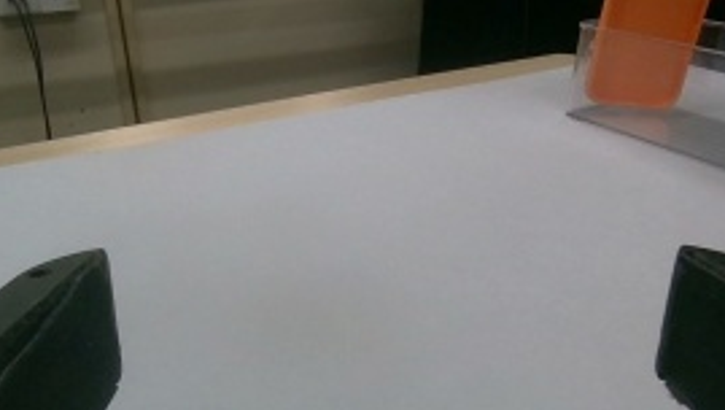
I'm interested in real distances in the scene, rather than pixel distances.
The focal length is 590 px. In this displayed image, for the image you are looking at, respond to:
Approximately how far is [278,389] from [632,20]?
1.343ft

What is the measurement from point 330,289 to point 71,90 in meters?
1.311

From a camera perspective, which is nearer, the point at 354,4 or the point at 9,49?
the point at 9,49

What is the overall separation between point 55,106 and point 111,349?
1.445 m

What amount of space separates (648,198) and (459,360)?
20.0 cm

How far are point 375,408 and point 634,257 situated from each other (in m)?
0.171

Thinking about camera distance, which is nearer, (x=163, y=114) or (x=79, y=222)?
(x=79, y=222)

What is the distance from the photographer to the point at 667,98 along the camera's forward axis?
42.9cm

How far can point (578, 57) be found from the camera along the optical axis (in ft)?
1.551

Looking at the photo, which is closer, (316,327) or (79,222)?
(316,327)

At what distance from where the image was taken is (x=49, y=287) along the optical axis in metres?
0.075

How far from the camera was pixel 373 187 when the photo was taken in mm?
361

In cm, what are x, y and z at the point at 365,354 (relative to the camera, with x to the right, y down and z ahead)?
(0.1, 5.9, 22.9)

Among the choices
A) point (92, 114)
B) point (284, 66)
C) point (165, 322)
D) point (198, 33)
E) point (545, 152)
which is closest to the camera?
point (165, 322)

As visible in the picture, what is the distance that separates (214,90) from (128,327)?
4.693ft

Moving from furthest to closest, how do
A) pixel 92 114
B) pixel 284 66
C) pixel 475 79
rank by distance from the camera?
1. pixel 284 66
2. pixel 92 114
3. pixel 475 79

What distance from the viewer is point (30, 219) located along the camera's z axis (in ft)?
1.009

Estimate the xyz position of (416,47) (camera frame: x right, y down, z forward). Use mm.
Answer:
(174, -516, 1959)

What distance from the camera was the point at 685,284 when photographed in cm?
9.0

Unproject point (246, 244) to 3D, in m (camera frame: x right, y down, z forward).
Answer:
(-0.060, 0.020, 0.297)

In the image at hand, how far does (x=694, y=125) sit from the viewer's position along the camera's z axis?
41.8 cm

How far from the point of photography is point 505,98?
523 mm

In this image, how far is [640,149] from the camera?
43.2 cm
